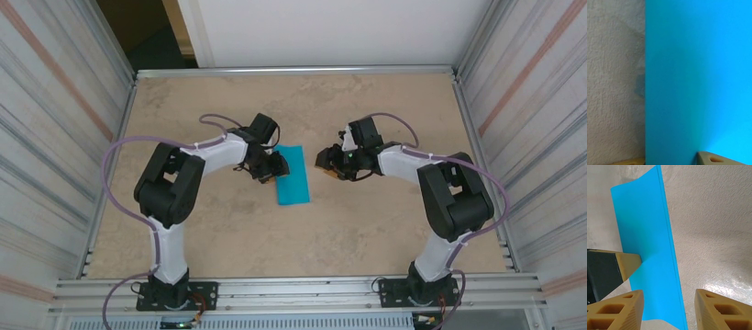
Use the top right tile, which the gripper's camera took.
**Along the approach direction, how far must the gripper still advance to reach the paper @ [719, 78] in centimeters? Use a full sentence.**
Moving straight along its axis, the tool tip reaches the level of the paper @ [719, 78] after 0.8 cm.

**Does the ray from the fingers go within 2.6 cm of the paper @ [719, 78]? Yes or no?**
no

